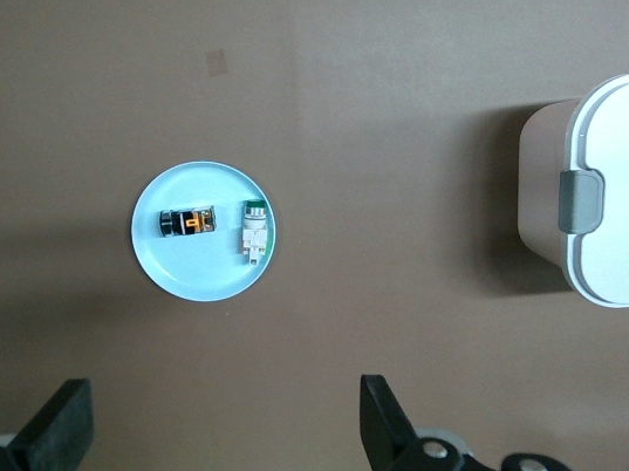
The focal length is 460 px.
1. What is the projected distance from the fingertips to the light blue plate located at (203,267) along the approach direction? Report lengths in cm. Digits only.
44.2
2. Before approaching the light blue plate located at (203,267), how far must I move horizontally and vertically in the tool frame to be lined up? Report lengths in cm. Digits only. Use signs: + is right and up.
(-6.4, -4.8)
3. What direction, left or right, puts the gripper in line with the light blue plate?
left
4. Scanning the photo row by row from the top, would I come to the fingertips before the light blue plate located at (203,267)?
no
